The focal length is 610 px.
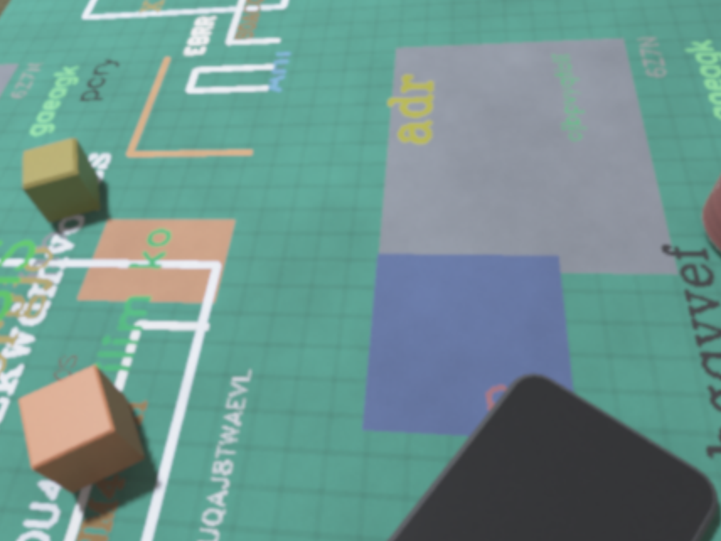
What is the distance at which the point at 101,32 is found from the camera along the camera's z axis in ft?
1.331

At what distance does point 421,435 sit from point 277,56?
0.250 m

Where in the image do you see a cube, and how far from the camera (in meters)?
(80, 430), 0.203 meters

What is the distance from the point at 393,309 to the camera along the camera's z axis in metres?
0.258

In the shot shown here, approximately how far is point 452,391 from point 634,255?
0.331 ft

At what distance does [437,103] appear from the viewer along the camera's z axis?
0.334 m

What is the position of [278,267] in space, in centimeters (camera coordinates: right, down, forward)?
(-3.7, -0.1, 27.7)

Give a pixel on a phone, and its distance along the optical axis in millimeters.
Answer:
(528, 508), 197 millimeters

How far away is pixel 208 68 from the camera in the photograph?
14.64 inches

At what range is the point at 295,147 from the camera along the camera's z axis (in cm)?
32.3

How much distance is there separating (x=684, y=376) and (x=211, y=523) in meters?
0.182

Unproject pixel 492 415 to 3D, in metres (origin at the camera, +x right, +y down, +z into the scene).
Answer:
(0.047, 0.052, 0.217)

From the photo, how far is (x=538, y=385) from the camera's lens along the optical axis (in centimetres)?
22.3

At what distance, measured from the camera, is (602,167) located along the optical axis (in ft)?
0.971

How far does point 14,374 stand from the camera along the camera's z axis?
0.832 ft

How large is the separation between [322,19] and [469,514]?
31.0 centimetres
